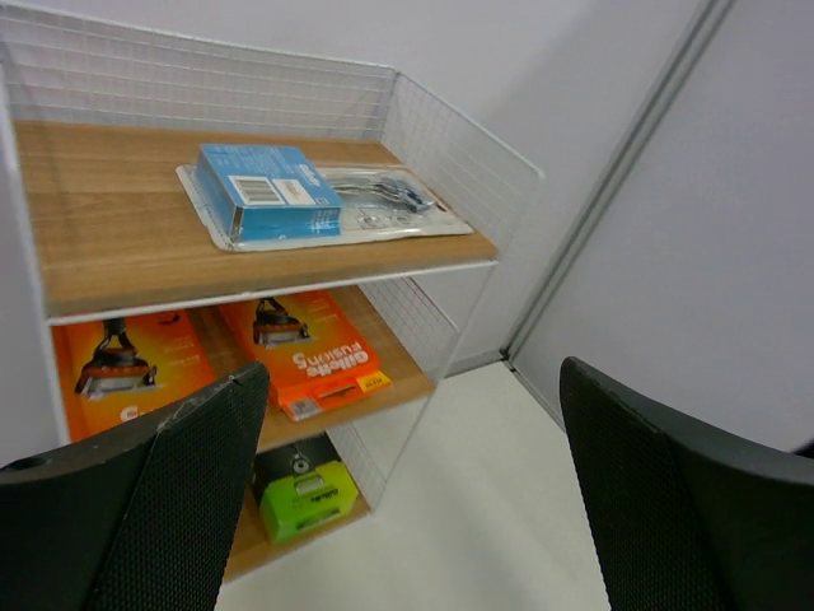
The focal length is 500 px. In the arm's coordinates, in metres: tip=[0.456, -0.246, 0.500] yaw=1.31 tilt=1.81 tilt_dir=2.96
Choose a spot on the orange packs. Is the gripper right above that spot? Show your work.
Orange packs: pixel (305, 350)
Spot straight below the gripper: (355, 500)
Error right in the image ≈ -0.036 m
Error up in the image ≈ 0.223 m
Image right, in the arm's axes = (cos(yaw), sin(yaw)) = (cos(1.31), sin(1.31)) = (0.258, 0.966)
Image up, in the arm's axes = (-sin(yaw), cos(yaw)) = (-0.966, 0.258)
Move = error right * image right + error up * image up = -0.036 * (0.258, 0.966) + 0.223 * (-0.966, 0.258) = (-0.225, 0.023) m
Goal = tip + move = (0.456, -0.246) + (-0.225, 0.023) = (0.231, -0.223) m
Distance to move = sqrt((-0.225)^2 + 0.023^2) = 0.226 m
Lined up (within 0.02 m)? 0.226 >= 0.02, so no
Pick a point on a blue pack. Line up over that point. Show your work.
Blue pack: pixel (274, 191)
Spot straight below the gripper: (355, 500)
Error right in the image ≈ -0.075 m
Error up in the image ≈ 0.180 m
Image right, in the arm's axes = (cos(yaw), sin(yaw)) = (cos(1.31), sin(1.31)) = (0.258, 0.966)
Image up, in the arm's axes = (-sin(yaw), cos(yaw)) = (-0.966, 0.258)
Move = error right * image right + error up * image up = -0.075 * (0.258, 0.966) + 0.180 * (-0.966, 0.258) = (-0.193, -0.026) m
Goal = tip + move = (0.456, -0.246) + (-0.193, -0.026) = (0.263, -0.272) m
Distance to move = sqrt((-0.193)^2 + (-0.026)^2) = 0.195 m
Lined up before the move (within 0.02 m)? 0.195 >= 0.02, so no
